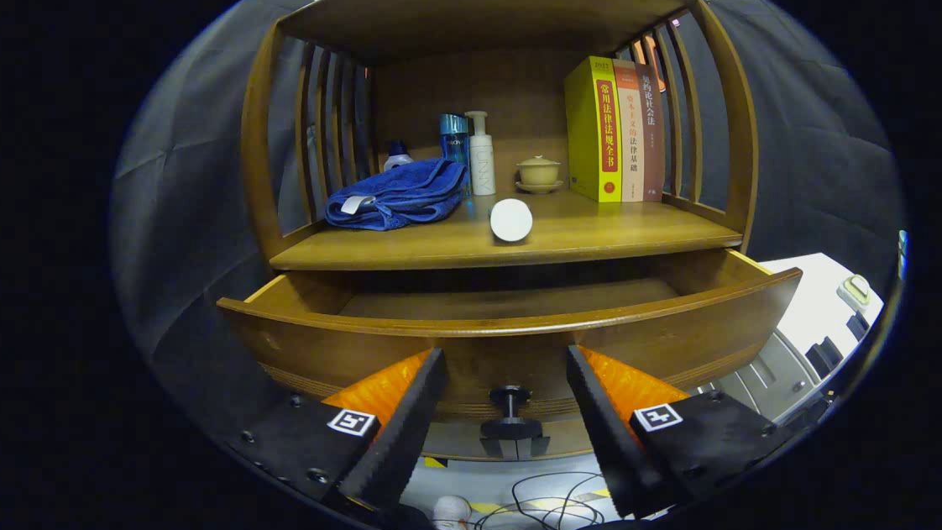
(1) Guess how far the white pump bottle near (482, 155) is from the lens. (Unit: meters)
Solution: 0.505 m
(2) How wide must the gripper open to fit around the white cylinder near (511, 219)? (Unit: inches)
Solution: 1.5 in
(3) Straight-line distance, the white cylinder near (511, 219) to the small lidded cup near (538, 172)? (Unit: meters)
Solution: 0.276 m
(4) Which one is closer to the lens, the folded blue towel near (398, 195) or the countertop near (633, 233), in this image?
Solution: the countertop
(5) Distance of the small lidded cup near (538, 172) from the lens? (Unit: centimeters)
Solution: 48.4 cm
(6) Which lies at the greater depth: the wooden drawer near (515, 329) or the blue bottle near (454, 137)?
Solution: the blue bottle
